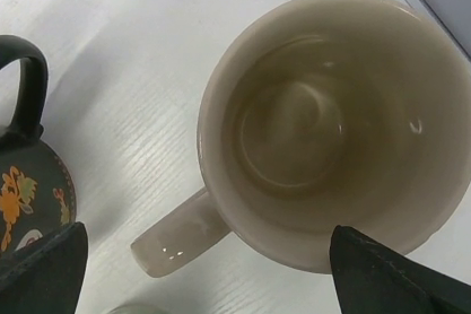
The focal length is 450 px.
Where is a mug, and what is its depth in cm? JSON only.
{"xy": [340, 114], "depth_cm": 26.5}
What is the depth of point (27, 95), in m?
0.246
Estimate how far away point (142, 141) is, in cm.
28.5
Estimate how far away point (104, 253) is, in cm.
29.3
